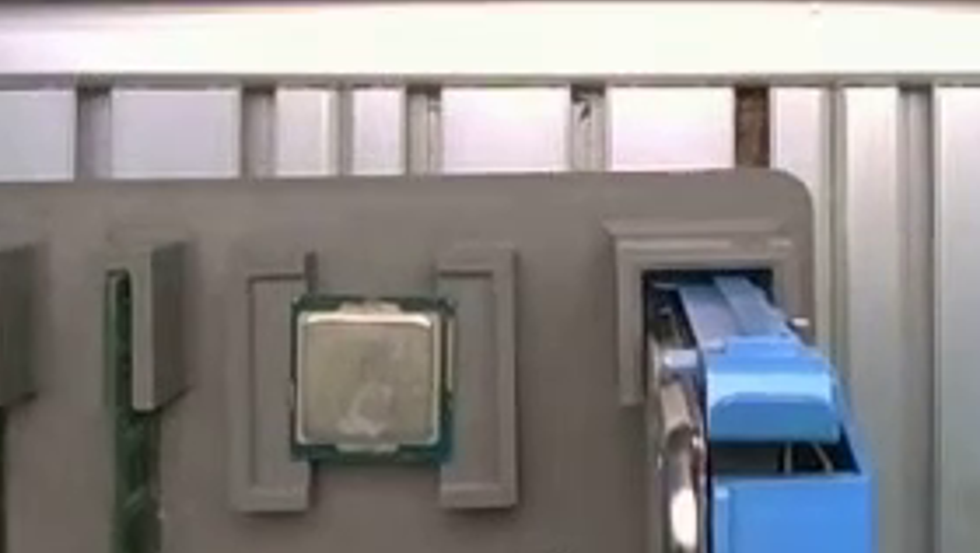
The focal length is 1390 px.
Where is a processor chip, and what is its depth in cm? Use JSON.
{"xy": [369, 383], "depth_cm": 31.1}
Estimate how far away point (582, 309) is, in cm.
32.4
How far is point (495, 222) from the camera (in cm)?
32.5
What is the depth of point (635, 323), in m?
0.288
